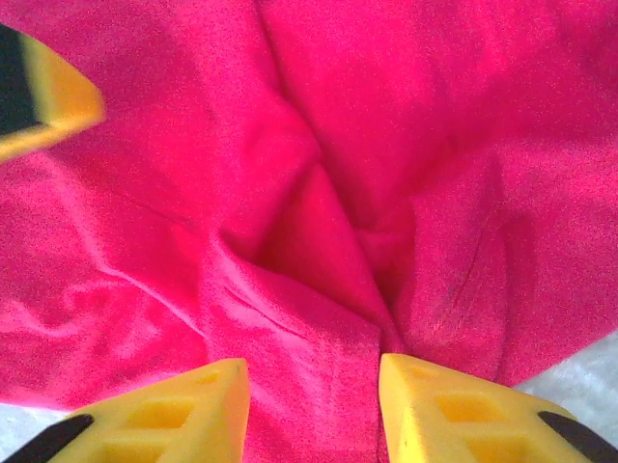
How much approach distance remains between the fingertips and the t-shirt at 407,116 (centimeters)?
10.6 cm
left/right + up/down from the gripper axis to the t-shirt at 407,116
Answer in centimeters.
right 4.3 cm, up 4.7 cm
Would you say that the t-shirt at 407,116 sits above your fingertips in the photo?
yes
